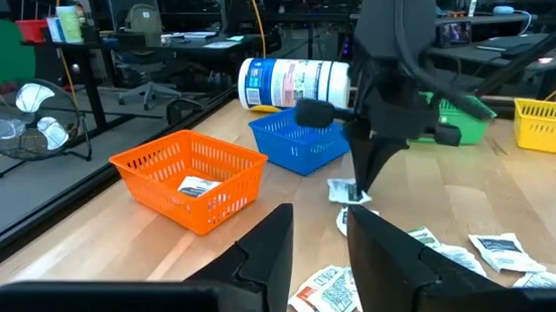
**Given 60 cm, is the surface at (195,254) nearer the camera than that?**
Yes

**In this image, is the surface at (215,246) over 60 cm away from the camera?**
No

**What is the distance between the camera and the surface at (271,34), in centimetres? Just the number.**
244.9

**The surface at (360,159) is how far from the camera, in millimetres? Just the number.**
370

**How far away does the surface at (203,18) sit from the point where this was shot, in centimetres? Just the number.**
314.5

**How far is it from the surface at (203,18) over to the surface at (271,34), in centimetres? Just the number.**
103.5

